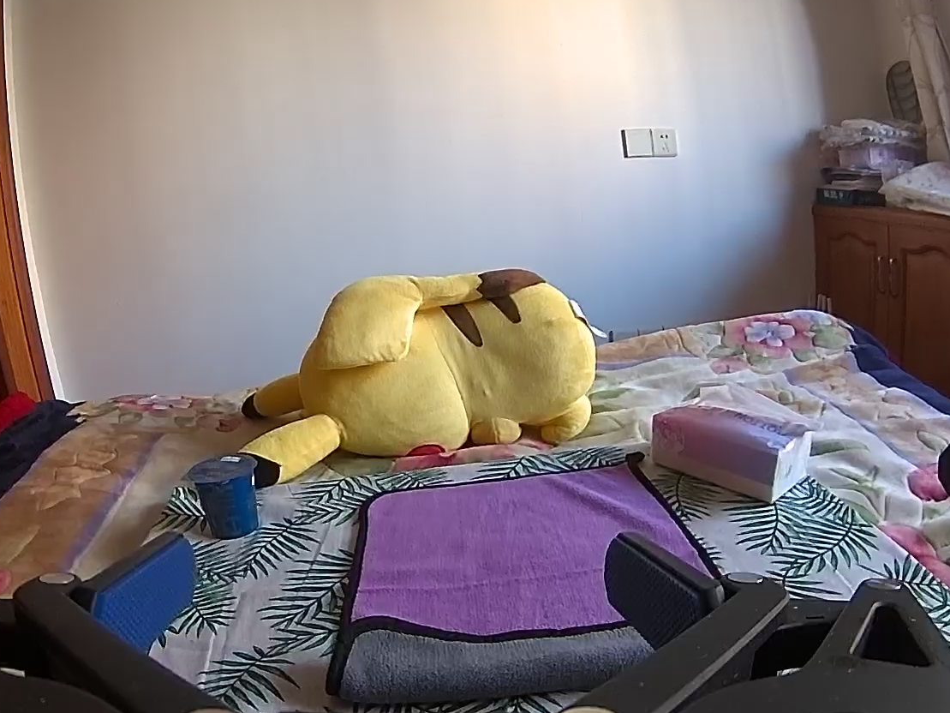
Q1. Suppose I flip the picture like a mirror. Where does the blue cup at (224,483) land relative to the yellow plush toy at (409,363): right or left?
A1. right

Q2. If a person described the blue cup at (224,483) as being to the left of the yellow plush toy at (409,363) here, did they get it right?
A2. yes

